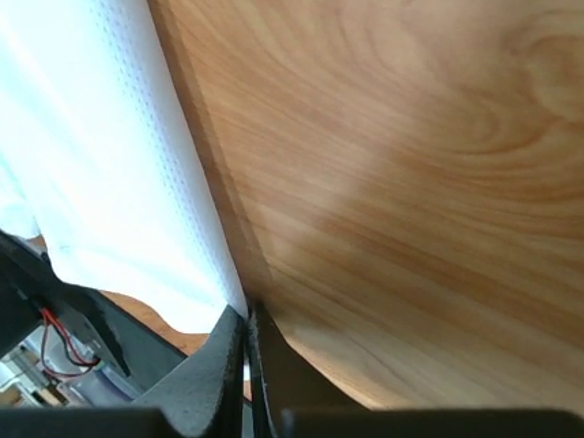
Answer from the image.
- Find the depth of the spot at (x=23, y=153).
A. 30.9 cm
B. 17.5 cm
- B.
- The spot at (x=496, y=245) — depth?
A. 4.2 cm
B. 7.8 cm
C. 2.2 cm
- B.
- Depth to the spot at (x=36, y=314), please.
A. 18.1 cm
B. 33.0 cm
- B.
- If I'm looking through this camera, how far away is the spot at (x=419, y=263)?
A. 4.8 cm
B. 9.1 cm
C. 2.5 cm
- B.
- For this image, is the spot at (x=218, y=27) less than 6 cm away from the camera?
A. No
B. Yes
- A.
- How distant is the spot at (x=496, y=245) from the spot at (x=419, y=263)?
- 1.6 cm.
